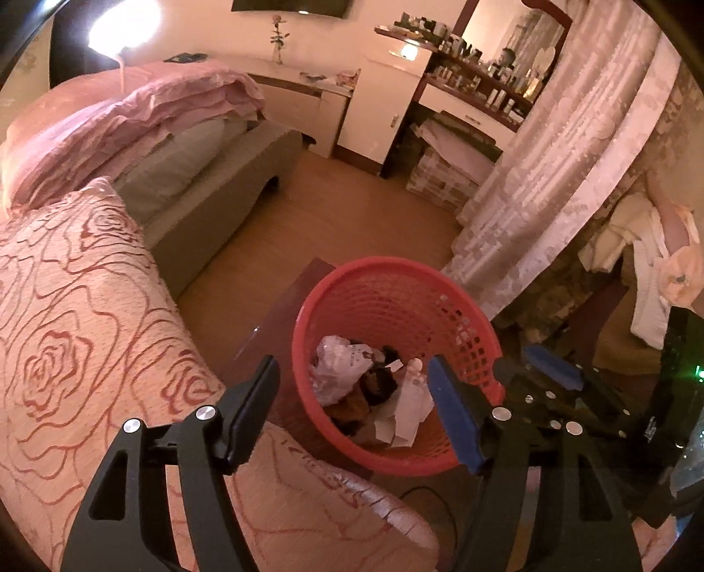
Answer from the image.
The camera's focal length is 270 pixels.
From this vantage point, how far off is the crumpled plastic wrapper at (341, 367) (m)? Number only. 0.236
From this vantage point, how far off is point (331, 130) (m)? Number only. 1.242
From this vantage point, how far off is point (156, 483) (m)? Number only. 0.052
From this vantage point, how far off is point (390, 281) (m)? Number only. 0.286
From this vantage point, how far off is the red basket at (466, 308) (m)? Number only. 0.276
